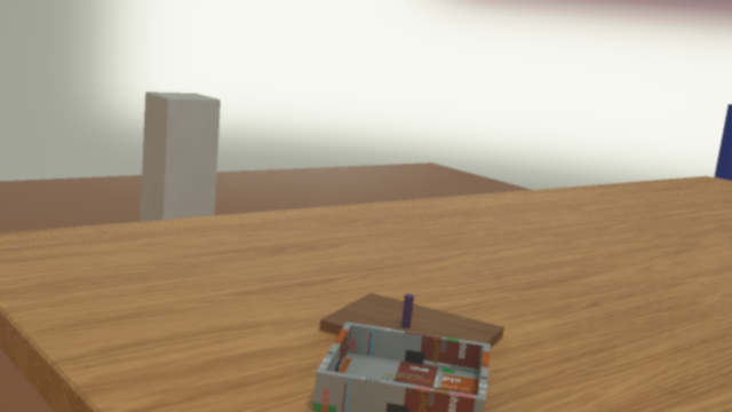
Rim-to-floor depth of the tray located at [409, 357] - 0.019m
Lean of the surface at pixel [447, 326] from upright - 90 deg
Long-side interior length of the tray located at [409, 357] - 0.084m
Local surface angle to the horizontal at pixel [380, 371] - 0 deg
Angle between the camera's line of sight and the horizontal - 12 deg
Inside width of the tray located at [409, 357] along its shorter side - 0.074m
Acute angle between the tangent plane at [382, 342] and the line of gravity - 0 deg
